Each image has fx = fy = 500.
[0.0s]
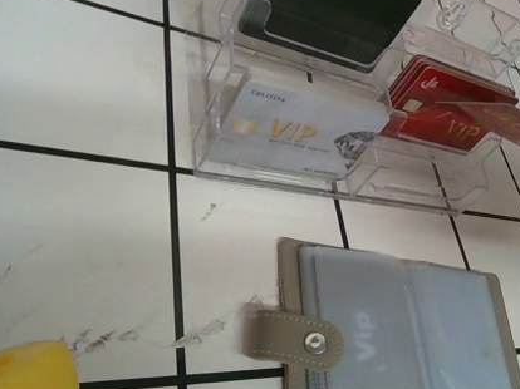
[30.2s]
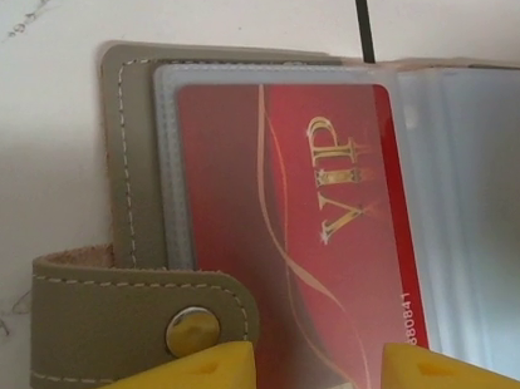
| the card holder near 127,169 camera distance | 4 inches. |
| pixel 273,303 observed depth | 4 inches. |
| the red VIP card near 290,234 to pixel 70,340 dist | 2 inches. |
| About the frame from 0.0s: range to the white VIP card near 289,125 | 10 inches. |
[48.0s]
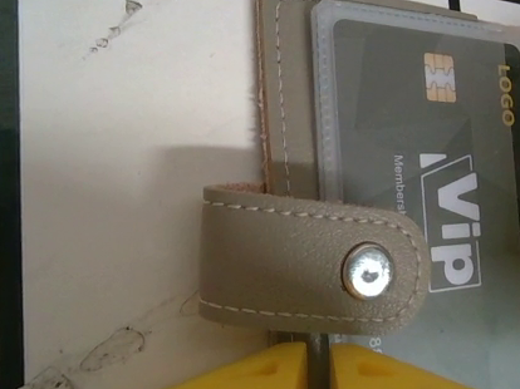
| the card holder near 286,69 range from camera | 4 inches. |
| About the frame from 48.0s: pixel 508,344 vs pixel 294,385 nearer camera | Pixel 294,385. |
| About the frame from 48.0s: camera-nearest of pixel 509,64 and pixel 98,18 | Pixel 98,18. |
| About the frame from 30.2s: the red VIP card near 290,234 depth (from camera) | 4 inches. |
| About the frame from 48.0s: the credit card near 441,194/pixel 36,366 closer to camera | Pixel 36,366. |
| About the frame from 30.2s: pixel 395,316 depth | 5 inches. |
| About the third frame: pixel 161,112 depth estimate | 4 inches. |
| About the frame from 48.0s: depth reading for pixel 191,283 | 4 inches. |
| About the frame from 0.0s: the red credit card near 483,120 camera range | 11 inches. |
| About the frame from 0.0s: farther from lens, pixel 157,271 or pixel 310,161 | Pixel 310,161. |
